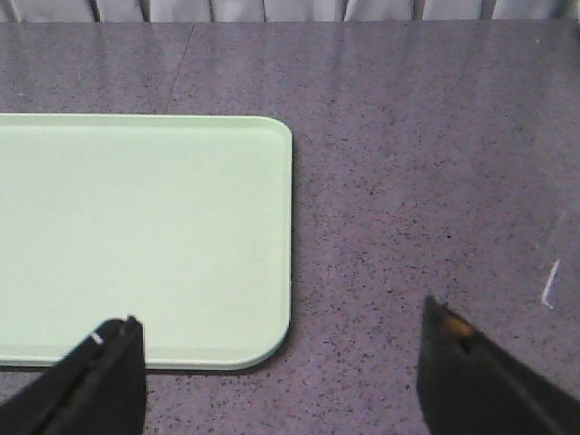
Would you say the spot at 461,209 sits under 80 cm away from the camera? Answer: yes
Could you estimate how far the spot at 405,307 is from the camera? Answer: I'd estimate 34.9 cm.
I want to know how far the spot at 461,209 is from the spot at 301,293. Answer: That's roughly 14.7 cm.
Tell me whether the spot at 340,93 is closer to the camera than the spot at 516,282. Answer: no
how far apart the spot at 255,266 and the spot at 246,103 Answer: ~22.5 cm
The spot at 246,103 vs the spot at 255,266: is the first one farther from the camera? Answer: yes
From this vantage point, how far off is the spot at 301,293? Answer: Somewhere near 35.6 cm.
